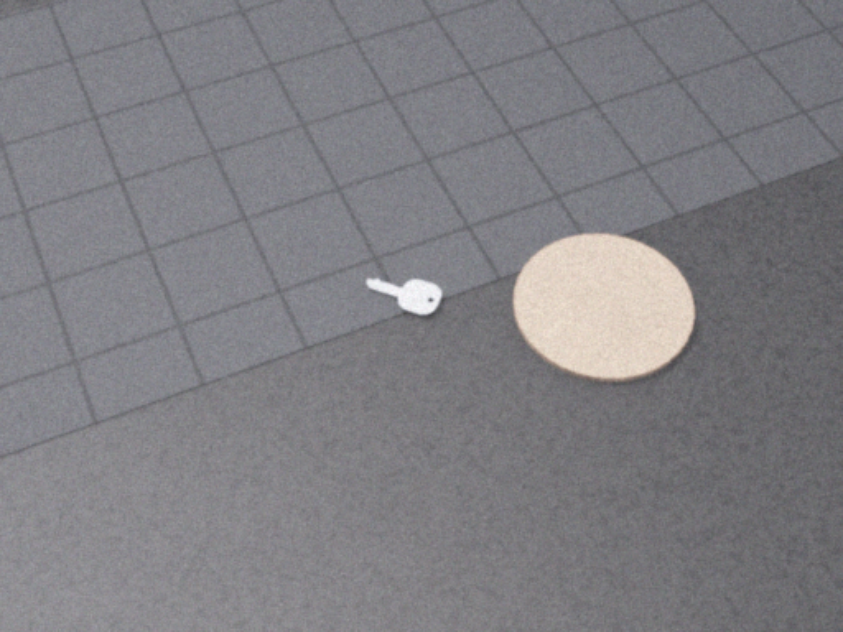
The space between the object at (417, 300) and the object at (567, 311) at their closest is 0.039 metres.
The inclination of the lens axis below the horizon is 54 deg.
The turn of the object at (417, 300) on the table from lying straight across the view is 21 deg.
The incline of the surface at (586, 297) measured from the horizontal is 0 deg.
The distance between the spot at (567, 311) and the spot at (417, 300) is 0.081 metres.
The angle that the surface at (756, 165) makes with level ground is 0 deg.
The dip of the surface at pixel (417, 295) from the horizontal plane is 0 deg.
